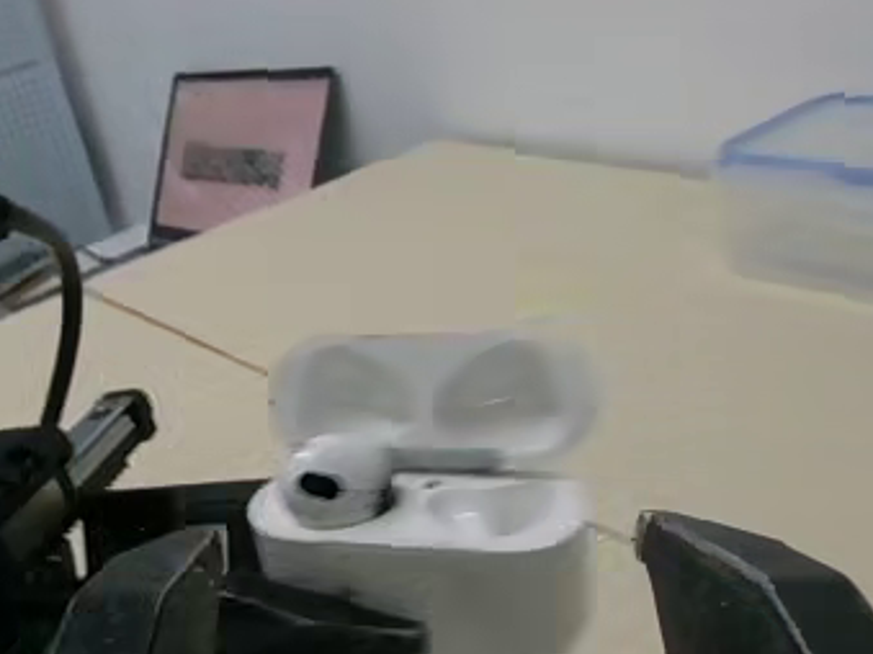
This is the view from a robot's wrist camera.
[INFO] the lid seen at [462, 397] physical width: 20 millimeters.
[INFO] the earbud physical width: 18 millimeters.
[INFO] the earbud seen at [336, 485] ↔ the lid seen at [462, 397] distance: 23 millimeters.
